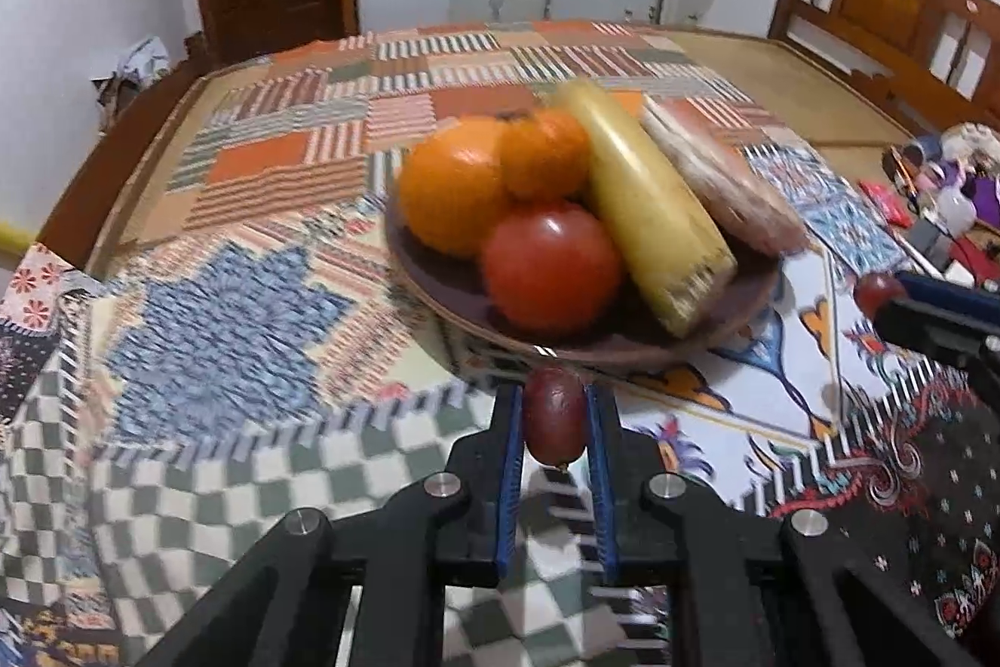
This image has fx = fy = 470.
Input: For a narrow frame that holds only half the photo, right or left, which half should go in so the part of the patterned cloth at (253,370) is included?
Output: left
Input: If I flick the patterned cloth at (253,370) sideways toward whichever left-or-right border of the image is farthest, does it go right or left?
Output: right
